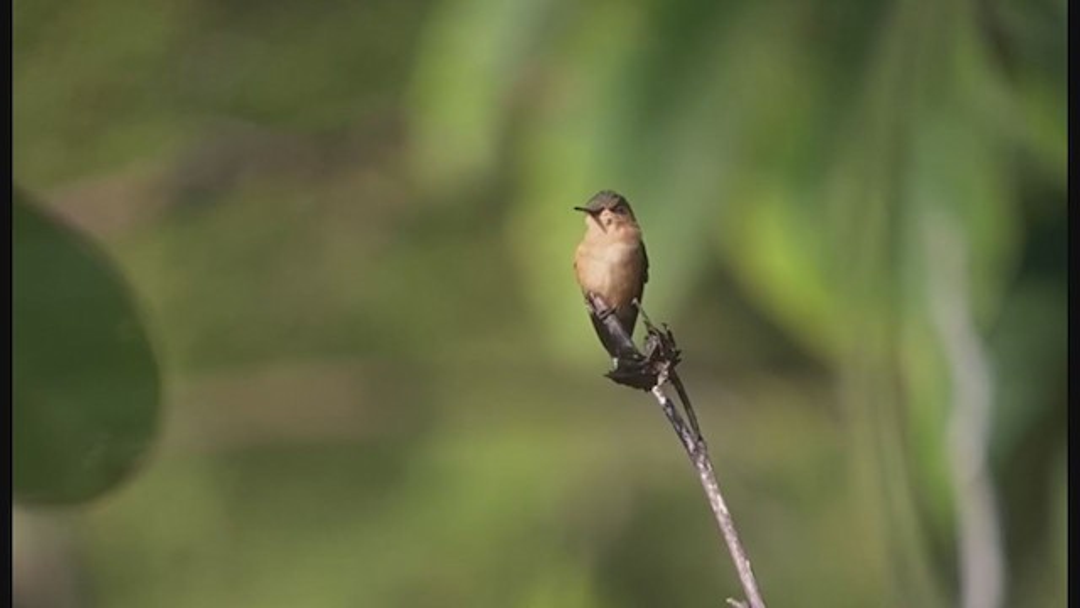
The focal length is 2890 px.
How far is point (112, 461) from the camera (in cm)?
108.4
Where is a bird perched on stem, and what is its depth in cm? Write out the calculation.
Location: (611, 267)
Opposite edges: (606, 191), (616, 365)
Apparent size = √((616 − 606)² + (365 − 191)²) = 174 px
Real size ≈ 5.7 cm
Distance = focal length × real size / apparent size = 2890 × 5.7 / 174 = 94.7 cm
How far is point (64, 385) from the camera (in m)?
1.121
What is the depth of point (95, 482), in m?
1.073
